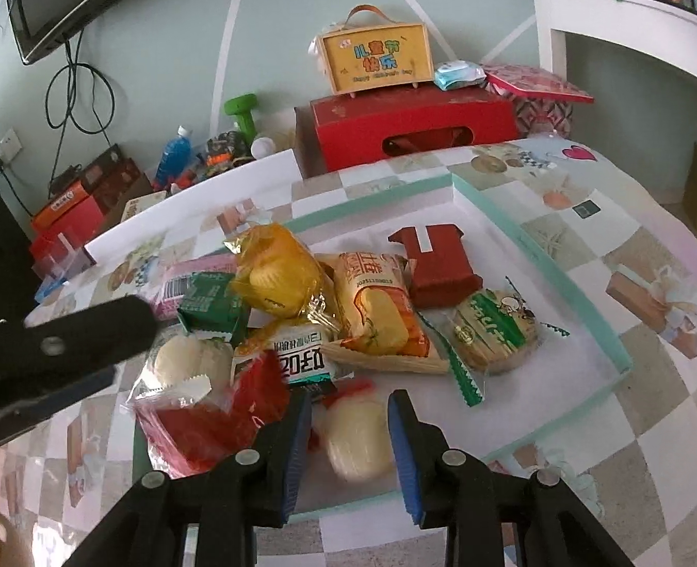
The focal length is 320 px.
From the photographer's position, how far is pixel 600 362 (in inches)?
5.57

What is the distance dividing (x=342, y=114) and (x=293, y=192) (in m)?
0.197

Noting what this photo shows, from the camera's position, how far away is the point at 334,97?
58.2cm

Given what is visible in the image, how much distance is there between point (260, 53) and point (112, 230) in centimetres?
46.1

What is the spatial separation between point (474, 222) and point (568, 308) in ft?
0.398

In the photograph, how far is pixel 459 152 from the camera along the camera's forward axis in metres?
0.372

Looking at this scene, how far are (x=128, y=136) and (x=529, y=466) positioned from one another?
2.961ft

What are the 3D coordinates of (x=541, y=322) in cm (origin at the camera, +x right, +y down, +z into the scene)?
(12.1, 2.2, 17.1)

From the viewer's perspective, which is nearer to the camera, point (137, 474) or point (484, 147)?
point (137, 474)

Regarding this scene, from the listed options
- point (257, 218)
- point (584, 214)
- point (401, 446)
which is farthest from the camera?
point (257, 218)

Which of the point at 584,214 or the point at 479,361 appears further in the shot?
the point at 584,214

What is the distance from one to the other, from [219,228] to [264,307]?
218 mm

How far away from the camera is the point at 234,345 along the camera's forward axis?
0.184 m

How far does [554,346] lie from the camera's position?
166 mm

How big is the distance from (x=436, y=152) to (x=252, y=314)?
1.039 feet

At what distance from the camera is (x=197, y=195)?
0.415 m

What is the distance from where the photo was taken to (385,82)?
0.526 m

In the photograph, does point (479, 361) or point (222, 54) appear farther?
point (222, 54)

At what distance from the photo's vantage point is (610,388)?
12.5 centimetres

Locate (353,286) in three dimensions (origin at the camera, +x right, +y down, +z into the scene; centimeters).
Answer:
(0.3, 0.2, 18.1)

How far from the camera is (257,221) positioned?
0.345m

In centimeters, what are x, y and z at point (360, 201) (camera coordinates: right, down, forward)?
(1.1, -7.5, 28.3)

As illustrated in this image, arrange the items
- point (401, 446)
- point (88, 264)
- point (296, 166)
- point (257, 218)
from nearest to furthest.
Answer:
1. point (401, 446)
2. point (257, 218)
3. point (296, 166)
4. point (88, 264)
